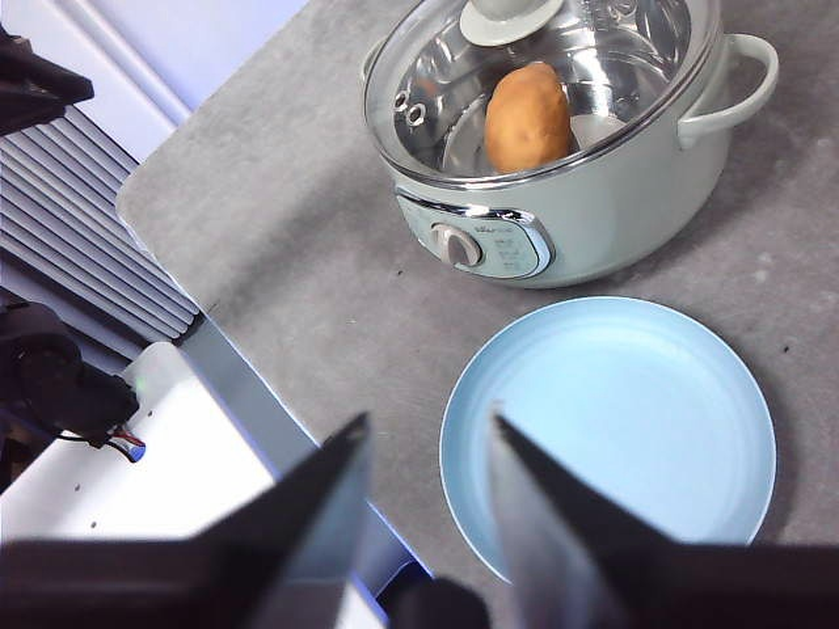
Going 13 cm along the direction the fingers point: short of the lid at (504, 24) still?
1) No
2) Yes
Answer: 2
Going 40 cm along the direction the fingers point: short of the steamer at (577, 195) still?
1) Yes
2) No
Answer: 2
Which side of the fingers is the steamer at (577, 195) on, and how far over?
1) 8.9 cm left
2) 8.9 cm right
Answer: 2
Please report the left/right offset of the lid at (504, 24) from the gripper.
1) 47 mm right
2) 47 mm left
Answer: 1
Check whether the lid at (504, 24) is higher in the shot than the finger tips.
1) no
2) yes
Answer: 2
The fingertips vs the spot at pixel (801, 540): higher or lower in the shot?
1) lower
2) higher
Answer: 2
